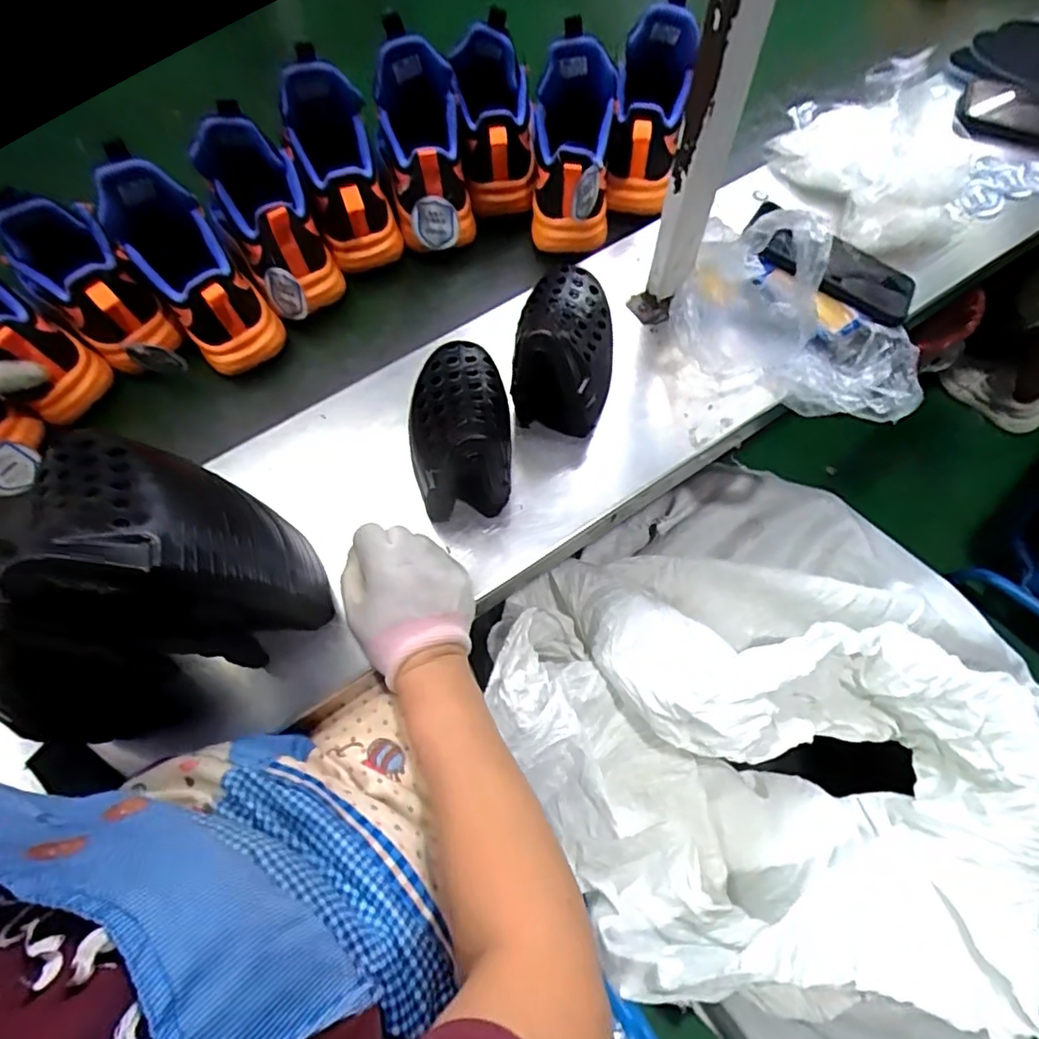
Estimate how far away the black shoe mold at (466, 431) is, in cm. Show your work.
Opposite edges: (468, 341), (480, 514)
Physical size across the line of sight ≈ 13.7 cm
Apparent size = √((480 - 468)² + (514 - 341)²) = 173 px
Focal length ≈ 600 px
Depth = focal length · physical size / apparent size = 600 · 13.7 / 173 = 47.5 cm
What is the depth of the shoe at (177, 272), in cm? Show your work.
Opposite edges: (103, 145), (271, 360)
Physical size across the line of sight ≈ 23.5 cm
Apparent size = √((271 - 103)² + (360 - 145)²) = 273 px
Depth = focal length · physical size / apparent size = 600 · 23.5 / 273 = 51.6 cm
